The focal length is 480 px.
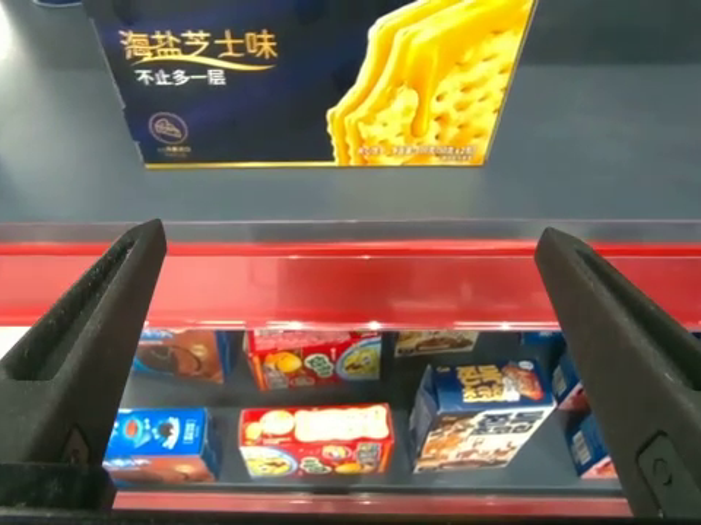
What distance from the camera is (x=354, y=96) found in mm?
193

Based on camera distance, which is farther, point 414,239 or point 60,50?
point 60,50

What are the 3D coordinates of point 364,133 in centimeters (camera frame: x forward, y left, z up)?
(20.6, -0.6, 5.5)

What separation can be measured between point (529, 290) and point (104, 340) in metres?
0.178

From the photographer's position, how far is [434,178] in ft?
0.718

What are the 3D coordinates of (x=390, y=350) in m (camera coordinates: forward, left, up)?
(0.576, -0.047, -0.106)

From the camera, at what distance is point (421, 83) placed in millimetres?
190

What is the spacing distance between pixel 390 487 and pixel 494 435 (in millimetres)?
129

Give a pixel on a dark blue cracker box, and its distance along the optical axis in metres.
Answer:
(327,80), 0.187 metres

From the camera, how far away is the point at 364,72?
0.185 metres

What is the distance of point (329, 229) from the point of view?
0.202m

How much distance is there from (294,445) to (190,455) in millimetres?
99

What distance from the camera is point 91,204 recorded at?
0.657 ft

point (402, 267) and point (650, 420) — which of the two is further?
point (402, 267)

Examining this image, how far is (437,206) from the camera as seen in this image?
20.8 centimetres

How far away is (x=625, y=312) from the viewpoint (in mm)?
99

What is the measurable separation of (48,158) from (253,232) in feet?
0.364
